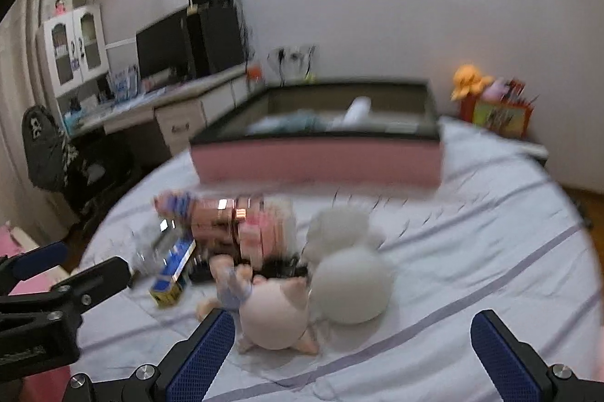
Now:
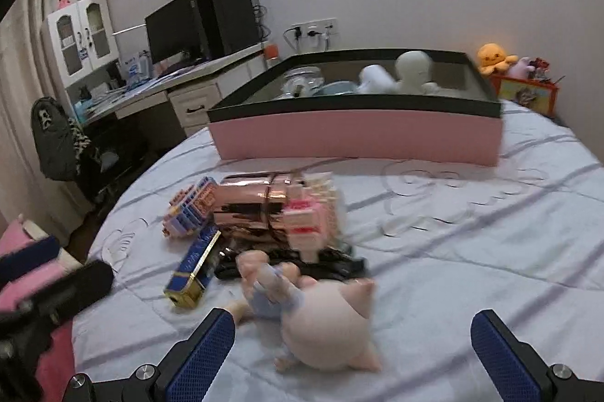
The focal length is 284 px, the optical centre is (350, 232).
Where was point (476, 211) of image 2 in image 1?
[412, 227]
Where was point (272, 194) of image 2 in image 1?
[236, 215]
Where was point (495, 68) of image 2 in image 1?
[470, 91]
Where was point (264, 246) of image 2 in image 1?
[229, 255]
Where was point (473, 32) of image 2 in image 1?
[452, 52]
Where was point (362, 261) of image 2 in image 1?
[306, 266]
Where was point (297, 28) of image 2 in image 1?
[280, 51]
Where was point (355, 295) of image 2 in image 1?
[291, 291]
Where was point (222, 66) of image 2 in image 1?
[207, 86]
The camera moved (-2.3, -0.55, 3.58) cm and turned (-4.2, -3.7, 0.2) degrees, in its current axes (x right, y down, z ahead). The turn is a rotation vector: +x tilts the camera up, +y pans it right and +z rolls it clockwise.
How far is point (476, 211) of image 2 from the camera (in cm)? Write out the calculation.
In image 1: (412, 227)
Lens distortion: too large to triangulate
Depth ≈ 17.7 cm
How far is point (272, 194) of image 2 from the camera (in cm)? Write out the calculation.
In image 1: (236, 215)
Lens distortion: too large to triangulate
Depth ≈ 15.5 cm
